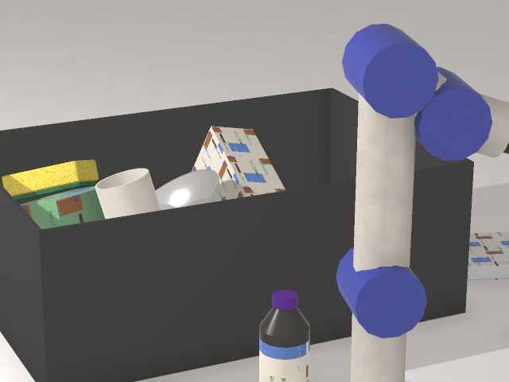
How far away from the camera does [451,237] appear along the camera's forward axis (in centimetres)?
192.9

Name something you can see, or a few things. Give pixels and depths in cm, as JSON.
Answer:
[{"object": "bottle", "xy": [284, 341], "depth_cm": 169.3}]

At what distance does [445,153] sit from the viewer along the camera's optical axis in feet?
4.921

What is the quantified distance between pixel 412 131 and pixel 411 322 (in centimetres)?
21.1

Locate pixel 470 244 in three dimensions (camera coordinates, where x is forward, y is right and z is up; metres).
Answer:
(2.157, 0.325, -0.081)

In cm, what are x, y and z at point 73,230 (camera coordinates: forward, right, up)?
(168.5, -21.3, -4.6)

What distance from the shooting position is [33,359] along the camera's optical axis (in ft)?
5.824

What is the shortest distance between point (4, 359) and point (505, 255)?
75.4 cm

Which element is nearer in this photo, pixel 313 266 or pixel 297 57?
pixel 313 266

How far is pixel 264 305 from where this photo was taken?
1.834 m

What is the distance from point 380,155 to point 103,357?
0.476 meters

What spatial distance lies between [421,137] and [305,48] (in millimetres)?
1905

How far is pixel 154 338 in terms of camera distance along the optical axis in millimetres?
1779

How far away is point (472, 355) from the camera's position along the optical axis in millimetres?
1857

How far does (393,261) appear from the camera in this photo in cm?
153.6

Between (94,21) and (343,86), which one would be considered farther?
(94,21)

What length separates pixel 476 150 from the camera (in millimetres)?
1505

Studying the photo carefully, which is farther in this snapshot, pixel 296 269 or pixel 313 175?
pixel 313 175
